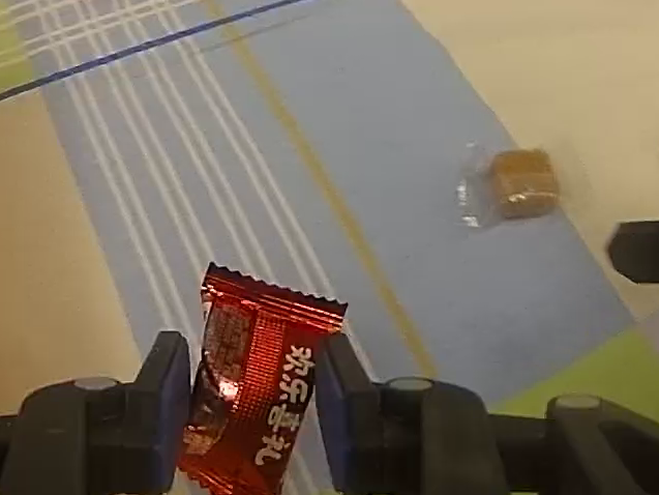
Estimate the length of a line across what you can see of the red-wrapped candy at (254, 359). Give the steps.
True span ≈ 4.7 cm
Edges: (213, 493), (277, 286)
Span in the image = √((277 - 213)² + (493 - 286)²) = 217 px
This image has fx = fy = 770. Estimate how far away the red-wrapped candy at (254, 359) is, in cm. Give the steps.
Distance from the camera = focal length · true span / span in the image = 770 · 4.7 / 217 = 16.7 cm
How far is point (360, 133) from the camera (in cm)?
26.7
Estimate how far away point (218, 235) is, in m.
0.243
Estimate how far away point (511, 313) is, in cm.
22.6
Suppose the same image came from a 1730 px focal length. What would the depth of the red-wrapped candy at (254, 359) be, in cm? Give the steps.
Distance from the camera = focal length · true span / span in the image = 1730 · 4.7 / 217 = 37.5 cm
